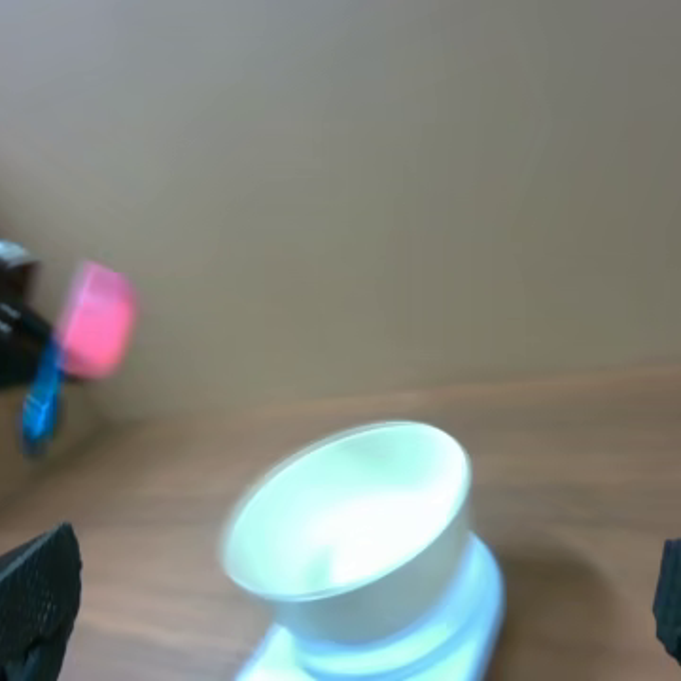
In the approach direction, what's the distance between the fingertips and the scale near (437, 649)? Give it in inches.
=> about 6.9 in
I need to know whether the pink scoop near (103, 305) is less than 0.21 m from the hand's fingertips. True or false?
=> false
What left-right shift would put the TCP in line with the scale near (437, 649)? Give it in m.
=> 0.033 m right
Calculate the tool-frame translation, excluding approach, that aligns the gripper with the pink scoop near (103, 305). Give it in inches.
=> 7.2 in left, then 2.9 in down
